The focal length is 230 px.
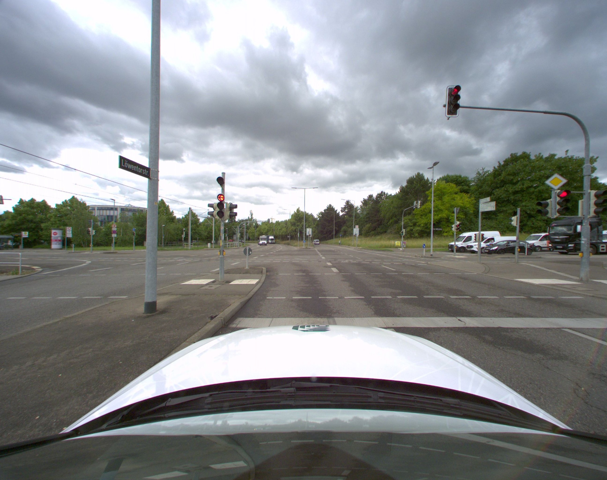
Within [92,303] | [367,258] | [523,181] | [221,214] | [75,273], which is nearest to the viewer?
[92,303]

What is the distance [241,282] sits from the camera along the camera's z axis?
7.98 meters

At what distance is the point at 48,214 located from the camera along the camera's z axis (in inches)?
2169

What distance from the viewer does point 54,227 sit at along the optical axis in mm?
51948

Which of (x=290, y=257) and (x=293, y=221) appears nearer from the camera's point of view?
(x=290, y=257)

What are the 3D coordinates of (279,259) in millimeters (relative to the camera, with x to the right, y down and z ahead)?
(-2262, 1637, 17832)

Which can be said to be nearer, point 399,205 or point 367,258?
point 367,258

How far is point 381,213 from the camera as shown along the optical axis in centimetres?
6921

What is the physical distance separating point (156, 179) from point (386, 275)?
8480 millimetres

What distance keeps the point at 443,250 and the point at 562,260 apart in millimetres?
17201

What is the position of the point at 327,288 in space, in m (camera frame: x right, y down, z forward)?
(0.61, 1.54, 7.09)

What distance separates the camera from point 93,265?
48.6 ft

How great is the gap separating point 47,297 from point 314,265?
10.4 m

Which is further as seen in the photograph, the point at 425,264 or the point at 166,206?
the point at 166,206

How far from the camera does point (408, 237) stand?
170ft

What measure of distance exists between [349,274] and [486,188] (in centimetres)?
5268

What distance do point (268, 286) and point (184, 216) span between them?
7205cm

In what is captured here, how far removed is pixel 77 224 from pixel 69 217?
38.9 feet

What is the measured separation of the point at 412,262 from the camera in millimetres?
15133

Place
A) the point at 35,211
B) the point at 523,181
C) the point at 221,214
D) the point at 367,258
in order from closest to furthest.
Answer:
the point at 221,214
the point at 367,258
the point at 523,181
the point at 35,211

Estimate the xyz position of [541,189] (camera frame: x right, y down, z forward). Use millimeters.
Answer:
(40746, -8462, 39648)

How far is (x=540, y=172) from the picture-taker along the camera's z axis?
40.6 m

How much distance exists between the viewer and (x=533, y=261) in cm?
1442
